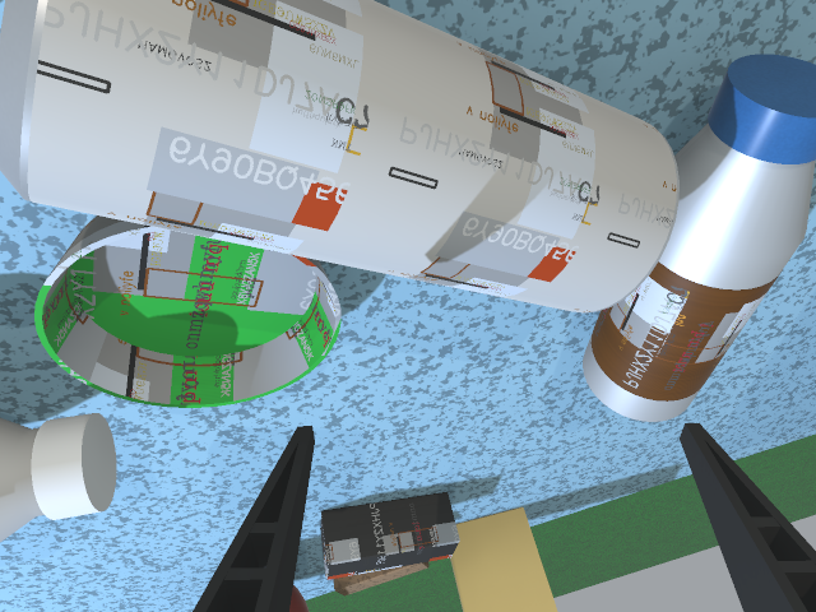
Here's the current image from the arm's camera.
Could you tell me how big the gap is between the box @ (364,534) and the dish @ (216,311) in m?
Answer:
0.147
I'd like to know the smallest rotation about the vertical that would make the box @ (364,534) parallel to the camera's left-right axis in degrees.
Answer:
8
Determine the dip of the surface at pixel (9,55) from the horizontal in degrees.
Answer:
50
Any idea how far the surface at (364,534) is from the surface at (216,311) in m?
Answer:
0.181
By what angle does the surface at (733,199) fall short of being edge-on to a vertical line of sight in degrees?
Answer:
43
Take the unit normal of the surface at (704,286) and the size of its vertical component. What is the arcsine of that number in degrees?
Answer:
56
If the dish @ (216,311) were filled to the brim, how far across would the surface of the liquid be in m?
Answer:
0.077
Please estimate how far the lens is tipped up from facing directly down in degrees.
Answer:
51
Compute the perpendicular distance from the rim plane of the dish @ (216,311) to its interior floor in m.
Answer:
0.017
